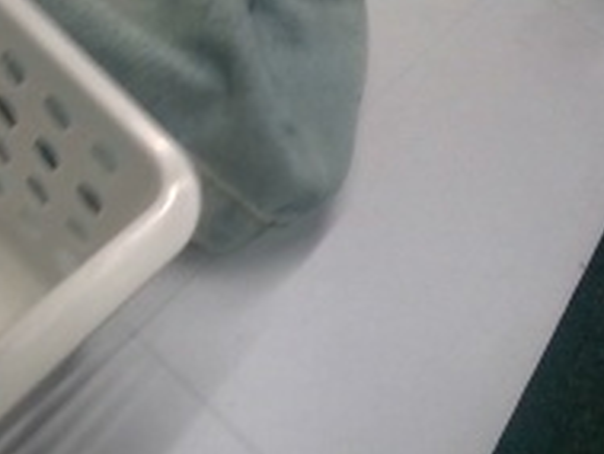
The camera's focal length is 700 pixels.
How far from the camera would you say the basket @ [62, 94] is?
146 millimetres

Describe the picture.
A blurry close view shows the corner of an off-white plastic basket with holes in its side, next to a grey-green cloth item on a pale surface, with a dark green area at the lower right.

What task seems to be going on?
It may be putting a cloth item into a basket or taking it out, but the photo doesn't make this certain.

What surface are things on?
They are on a smooth, pale grey-white surface with thin lines across it.

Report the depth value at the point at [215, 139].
200 millimetres

